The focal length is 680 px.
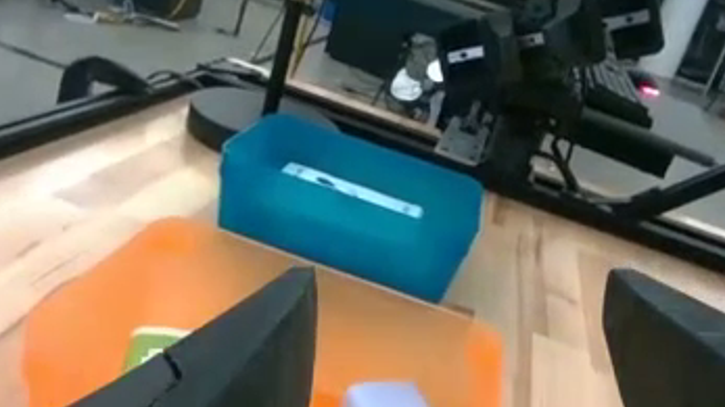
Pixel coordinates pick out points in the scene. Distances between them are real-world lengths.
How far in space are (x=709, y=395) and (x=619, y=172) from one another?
0.704 m

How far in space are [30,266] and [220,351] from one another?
0.358 m

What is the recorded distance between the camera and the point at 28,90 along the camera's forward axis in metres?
2.502

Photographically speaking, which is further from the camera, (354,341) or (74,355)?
(354,341)

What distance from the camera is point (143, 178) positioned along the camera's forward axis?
0.520 meters

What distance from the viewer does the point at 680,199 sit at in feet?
2.290

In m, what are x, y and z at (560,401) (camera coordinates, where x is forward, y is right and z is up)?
(0.410, 0.122, -0.121)

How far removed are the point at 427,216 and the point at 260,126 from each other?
0.134 metres

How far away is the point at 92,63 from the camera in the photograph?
24.92 inches

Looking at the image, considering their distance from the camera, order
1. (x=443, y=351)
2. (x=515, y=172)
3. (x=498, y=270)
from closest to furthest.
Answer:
(x=443, y=351), (x=498, y=270), (x=515, y=172)

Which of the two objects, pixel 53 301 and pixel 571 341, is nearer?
pixel 53 301

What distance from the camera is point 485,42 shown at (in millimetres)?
571

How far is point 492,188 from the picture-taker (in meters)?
0.706

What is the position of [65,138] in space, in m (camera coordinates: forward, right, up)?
(0.545, -0.233, 0.052)

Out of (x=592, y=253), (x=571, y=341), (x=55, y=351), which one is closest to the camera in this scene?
(x=55, y=351)

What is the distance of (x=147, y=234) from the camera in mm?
332

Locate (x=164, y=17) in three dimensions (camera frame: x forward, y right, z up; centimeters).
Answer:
(365.3, -105.6, 99.9)

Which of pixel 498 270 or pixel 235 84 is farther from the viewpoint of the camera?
pixel 235 84

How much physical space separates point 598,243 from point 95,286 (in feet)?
1.594

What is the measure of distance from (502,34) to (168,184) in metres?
0.296

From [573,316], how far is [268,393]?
46.4 centimetres

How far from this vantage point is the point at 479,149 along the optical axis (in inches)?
28.01

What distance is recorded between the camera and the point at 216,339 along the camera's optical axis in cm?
7.9
